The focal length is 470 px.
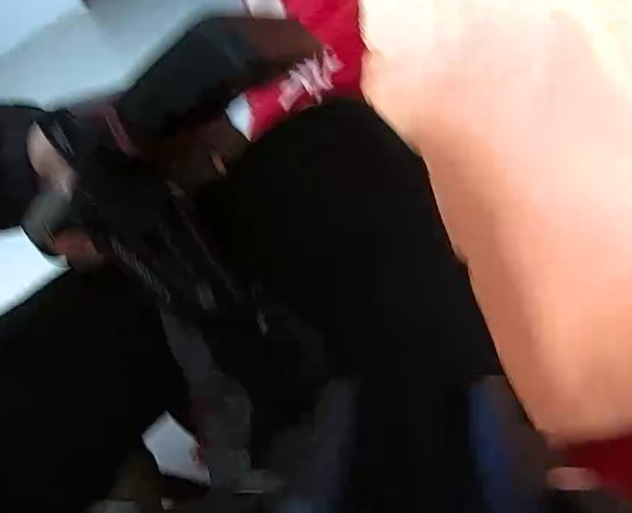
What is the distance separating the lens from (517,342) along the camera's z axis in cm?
23.4

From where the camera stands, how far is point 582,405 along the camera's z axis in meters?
0.21

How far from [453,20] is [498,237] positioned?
23.7cm

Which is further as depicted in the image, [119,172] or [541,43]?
[541,43]

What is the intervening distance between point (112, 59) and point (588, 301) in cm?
251.1

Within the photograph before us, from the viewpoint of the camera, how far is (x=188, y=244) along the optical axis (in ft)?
0.70

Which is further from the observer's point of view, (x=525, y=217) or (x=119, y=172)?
(x=525, y=217)

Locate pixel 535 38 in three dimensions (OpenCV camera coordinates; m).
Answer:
(0.178, -0.190, 0.339)

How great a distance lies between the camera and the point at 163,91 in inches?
6.99

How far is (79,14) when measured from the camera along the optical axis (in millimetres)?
2902

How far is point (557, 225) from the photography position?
0.26 metres

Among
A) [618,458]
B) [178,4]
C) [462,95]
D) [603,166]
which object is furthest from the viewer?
[178,4]

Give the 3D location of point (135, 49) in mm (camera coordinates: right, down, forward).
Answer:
(-962, -1036, 2114)

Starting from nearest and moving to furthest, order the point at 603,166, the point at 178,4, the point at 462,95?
the point at 603,166 → the point at 462,95 → the point at 178,4

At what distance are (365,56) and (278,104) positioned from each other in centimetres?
9.7

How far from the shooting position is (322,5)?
0.52 meters

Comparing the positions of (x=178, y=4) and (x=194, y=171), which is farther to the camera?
(x=178, y=4)

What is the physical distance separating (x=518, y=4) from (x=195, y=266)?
14.78 inches

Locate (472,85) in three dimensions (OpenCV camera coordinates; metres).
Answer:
(0.116, -0.134, 0.333)

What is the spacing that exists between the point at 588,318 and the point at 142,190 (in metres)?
0.24

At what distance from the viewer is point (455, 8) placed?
39.2cm

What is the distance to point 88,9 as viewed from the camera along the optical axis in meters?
2.90

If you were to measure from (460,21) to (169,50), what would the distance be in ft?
1.02
